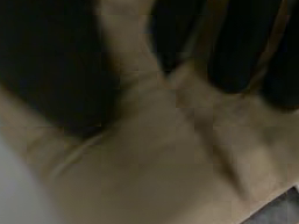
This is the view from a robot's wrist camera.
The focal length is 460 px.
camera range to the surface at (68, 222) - 12.5 cm.
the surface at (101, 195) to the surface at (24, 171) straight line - 2.2 cm.
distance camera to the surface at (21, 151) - 12.9 cm.
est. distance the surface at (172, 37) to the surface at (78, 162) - 4.8 cm.
